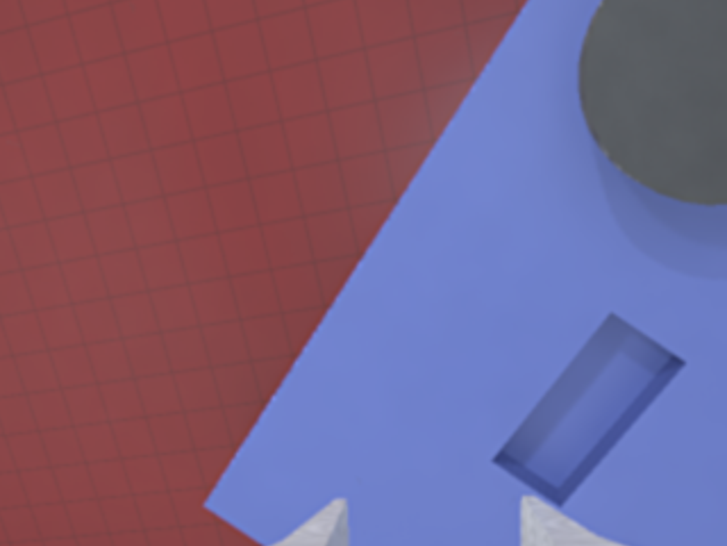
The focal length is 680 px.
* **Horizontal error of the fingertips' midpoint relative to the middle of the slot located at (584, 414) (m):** 0.03
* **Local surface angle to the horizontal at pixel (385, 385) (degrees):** 0
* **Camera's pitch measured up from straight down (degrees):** 18
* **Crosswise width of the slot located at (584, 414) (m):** 0.02
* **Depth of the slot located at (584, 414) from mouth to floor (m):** 0.01
